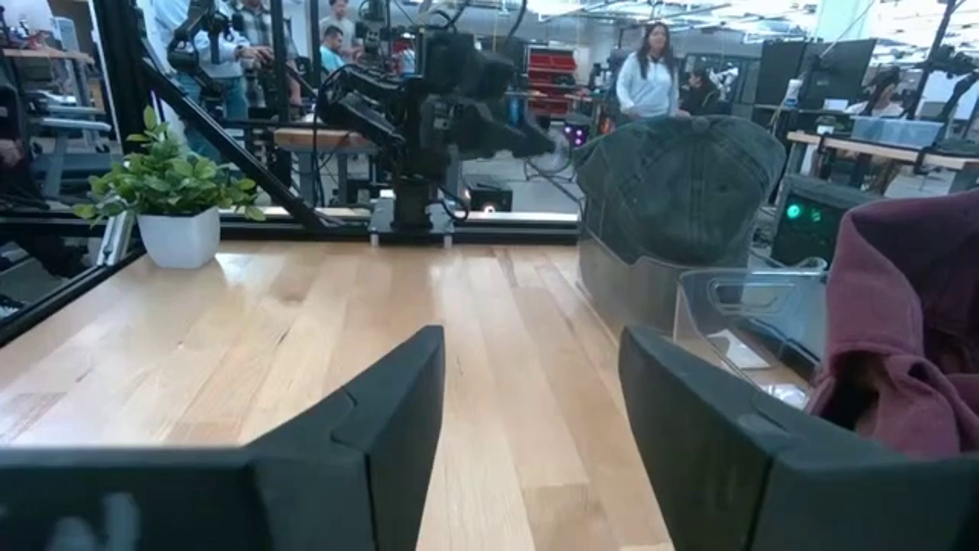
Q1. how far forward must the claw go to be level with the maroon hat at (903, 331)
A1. 3.7 in

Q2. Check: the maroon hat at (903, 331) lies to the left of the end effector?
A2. no

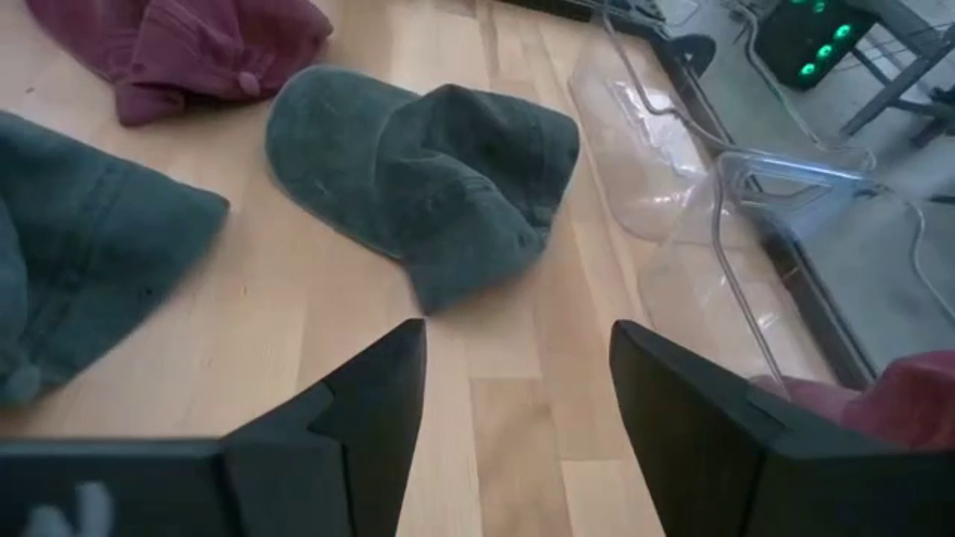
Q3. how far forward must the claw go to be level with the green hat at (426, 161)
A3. 8.5 in

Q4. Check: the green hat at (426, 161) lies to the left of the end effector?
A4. yes

